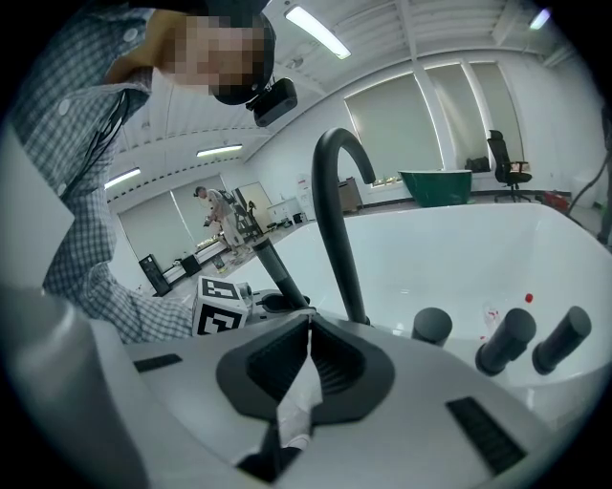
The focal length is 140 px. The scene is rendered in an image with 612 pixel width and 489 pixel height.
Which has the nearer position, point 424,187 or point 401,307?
point 401,307

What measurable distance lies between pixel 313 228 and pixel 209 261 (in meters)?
4.42

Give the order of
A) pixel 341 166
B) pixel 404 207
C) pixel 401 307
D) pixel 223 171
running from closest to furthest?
1. pixel 401 307
2. pixel 404 207
3. pixel 341 166
4. pixel 223 171

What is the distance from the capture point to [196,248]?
4123mm

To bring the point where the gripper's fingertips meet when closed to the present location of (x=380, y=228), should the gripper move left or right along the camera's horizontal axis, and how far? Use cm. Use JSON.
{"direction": "right", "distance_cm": 41.7}

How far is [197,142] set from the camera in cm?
240.3

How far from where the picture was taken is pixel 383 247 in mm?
773

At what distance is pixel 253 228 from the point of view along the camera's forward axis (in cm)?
479.9

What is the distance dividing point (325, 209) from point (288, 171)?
460.2 cm

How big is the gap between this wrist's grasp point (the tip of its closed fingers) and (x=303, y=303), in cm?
15.2

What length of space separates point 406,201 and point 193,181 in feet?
20.30

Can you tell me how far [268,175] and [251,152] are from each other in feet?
3.37

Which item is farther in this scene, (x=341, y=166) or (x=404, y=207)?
(x=341, y=166)

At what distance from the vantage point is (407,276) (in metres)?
0.72

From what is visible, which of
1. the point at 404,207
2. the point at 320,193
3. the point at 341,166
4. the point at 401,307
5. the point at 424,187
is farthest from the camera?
the point at 341,166

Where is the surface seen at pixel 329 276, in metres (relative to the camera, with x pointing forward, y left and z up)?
(1.031, -0.157, -0.258)

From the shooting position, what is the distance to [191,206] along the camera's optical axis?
3945 millimetres

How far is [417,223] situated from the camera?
24.89 inches

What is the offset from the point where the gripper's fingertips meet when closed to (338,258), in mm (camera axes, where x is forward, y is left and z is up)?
(24, -36, 37)

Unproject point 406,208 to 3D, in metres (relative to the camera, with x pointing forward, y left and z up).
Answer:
(2.419, -1.897, 0.626)

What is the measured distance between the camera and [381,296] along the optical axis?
801 mm

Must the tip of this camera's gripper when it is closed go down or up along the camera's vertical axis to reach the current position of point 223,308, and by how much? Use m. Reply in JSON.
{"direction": "down", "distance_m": 0.034}

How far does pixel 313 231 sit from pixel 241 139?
4.32 m

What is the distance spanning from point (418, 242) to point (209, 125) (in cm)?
396.3

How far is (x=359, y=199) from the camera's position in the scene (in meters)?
3.24

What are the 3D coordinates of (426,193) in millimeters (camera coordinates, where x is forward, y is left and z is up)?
(1963, -2009, 810)

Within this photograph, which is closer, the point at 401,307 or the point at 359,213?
the point at 401,307
